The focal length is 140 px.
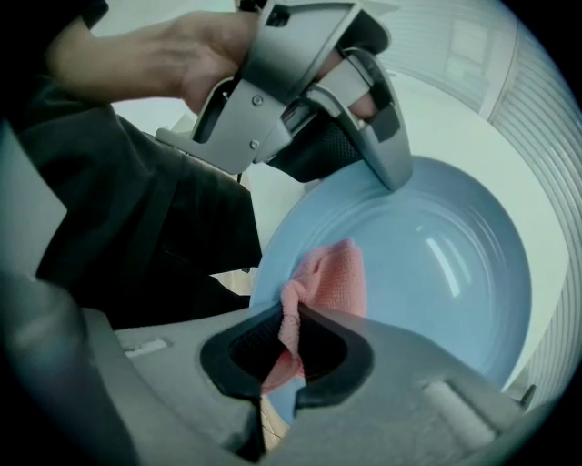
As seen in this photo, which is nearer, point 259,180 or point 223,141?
point 223,141

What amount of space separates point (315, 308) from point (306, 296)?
16 millimetres

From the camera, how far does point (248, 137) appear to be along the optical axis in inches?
3.08

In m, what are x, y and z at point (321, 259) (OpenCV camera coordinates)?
(0.023, 0.022, 0.106)

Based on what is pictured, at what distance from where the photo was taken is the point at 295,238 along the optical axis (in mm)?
108

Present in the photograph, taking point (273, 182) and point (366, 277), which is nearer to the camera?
point (366, 277)

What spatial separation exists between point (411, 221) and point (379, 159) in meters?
0.061

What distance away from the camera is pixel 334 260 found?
0.333 ft

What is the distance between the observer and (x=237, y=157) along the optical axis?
3.34 inches

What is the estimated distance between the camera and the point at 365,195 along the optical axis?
0.354ft

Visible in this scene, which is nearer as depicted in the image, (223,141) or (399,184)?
(223,141)

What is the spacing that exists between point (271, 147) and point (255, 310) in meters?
0.105

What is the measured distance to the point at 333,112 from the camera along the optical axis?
3.02 inches

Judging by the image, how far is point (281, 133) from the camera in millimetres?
82

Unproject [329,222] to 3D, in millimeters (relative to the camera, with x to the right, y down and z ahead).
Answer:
(32, -9, 113)

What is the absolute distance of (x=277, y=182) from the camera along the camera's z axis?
0.169m
